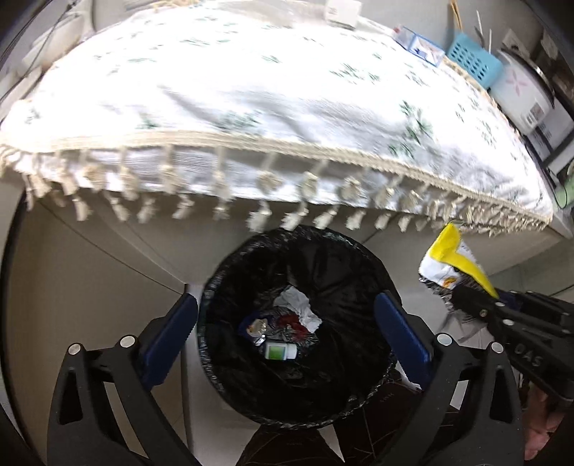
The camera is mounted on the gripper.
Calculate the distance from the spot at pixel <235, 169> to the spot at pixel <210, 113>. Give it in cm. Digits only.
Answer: 4.1
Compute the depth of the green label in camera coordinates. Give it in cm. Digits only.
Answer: 43.9
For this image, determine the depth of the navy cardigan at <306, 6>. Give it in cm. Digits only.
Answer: Navy cardigan not visible.
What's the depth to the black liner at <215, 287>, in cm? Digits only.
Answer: 25.5
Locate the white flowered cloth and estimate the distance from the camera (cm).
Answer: <251, 90>, 9.8 centimeters
